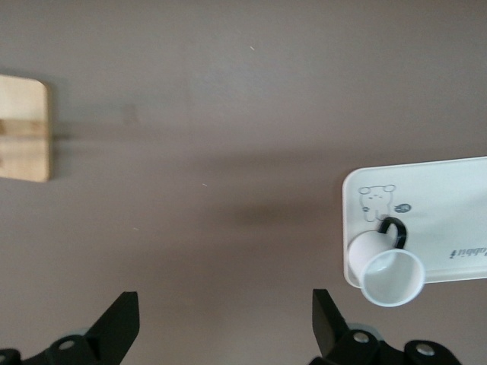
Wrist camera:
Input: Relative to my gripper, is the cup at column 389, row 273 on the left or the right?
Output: Right
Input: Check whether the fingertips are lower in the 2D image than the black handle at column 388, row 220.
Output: Yes
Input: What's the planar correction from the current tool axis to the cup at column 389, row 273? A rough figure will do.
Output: Right 25 cm and down 11 cm
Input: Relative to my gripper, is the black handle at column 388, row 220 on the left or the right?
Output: Right
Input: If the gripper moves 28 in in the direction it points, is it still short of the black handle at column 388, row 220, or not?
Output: No
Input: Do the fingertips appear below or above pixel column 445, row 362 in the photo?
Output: Above
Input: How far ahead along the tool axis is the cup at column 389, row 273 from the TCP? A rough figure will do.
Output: About 32 cm
